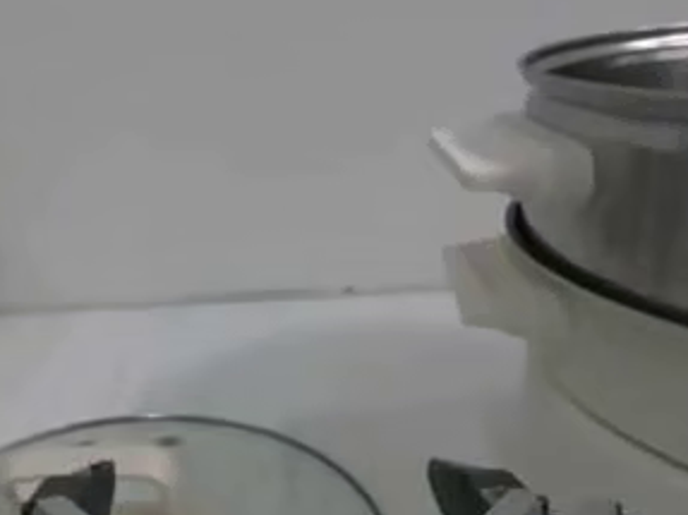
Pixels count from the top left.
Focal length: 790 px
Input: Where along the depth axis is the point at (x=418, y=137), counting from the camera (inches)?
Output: 25.8
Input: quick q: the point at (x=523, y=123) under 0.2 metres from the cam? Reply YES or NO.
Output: NO
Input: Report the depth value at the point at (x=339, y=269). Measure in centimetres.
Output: 69.1
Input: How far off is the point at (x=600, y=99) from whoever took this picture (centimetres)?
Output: 28.5
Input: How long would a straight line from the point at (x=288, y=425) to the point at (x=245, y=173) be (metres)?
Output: 0.241
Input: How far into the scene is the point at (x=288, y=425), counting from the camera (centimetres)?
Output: 49.9
